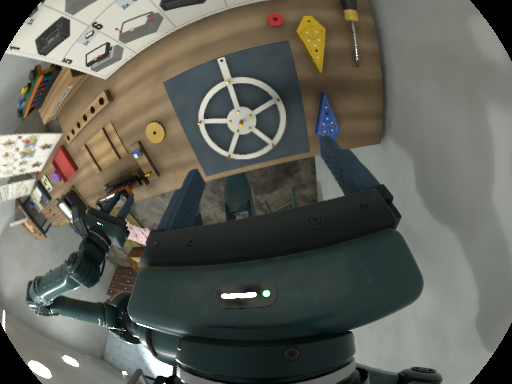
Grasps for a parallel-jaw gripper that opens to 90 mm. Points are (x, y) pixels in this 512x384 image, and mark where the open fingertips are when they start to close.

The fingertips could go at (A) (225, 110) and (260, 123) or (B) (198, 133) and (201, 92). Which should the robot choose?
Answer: A

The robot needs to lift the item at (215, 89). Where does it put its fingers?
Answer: [[223, 112], [258, 122]]

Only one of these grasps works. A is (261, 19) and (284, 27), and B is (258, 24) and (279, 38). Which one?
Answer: A

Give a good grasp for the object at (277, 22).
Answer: [[260, 17], [287, 25]]

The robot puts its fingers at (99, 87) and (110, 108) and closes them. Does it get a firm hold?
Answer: No

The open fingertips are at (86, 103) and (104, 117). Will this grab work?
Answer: Yes

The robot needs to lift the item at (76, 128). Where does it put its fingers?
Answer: [[81, 111], [89, 127]]

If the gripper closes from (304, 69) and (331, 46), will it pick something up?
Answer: Yes

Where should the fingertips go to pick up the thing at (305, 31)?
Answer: [[299, 49], [329, 37]]

